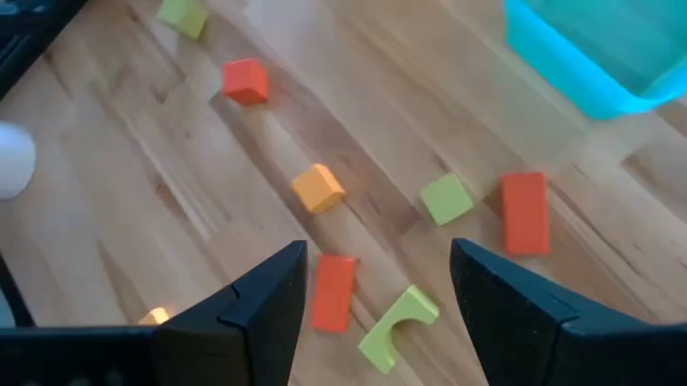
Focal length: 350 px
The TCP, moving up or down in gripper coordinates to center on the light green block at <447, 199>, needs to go 0.04 m down.
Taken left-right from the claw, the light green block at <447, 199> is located 0.06 m to the right.
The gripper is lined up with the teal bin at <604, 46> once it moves 0.19 m to the right and 0.07 m up.
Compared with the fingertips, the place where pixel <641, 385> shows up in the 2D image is lower.
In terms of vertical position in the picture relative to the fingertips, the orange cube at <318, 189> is further up.
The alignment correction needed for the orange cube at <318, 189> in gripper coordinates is 0.04 m to the left and 0.04 m down.
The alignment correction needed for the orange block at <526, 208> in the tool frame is 0.12 m to the right and 0.04 m down.
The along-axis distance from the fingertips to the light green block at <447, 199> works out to 0.15 m.
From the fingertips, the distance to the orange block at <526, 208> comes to 0.19 m.
